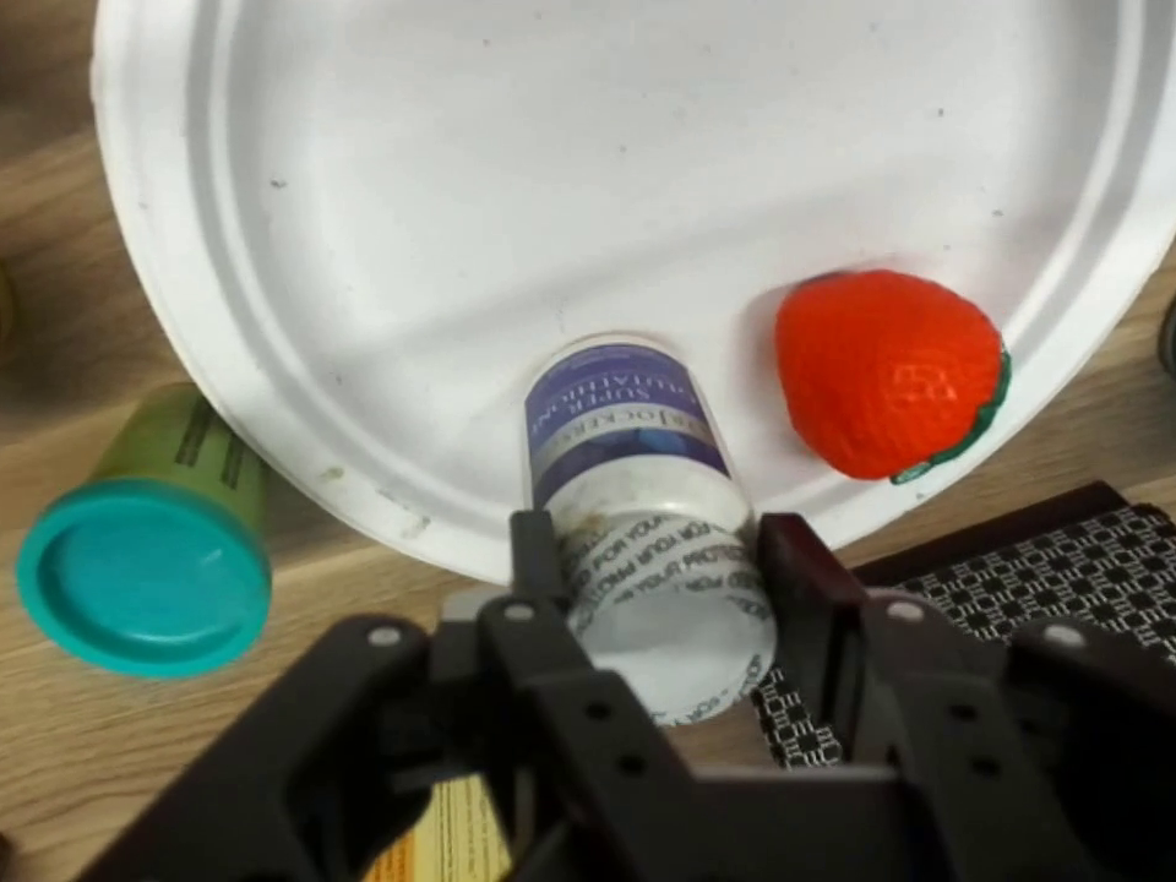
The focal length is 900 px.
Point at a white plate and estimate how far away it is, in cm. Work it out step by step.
Location: (440, 185)
Opposite edges: (147, 290), (1136, 290)
Apparent span = 1136 - 147 = 989 px
True span ≈ 21.6 cm
Depth = focal length * true span / apparent span = 900 * 21.6 / 989 = 19.7 cm
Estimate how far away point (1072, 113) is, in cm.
19.2
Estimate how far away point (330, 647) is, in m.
0.12
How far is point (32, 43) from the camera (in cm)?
17.8
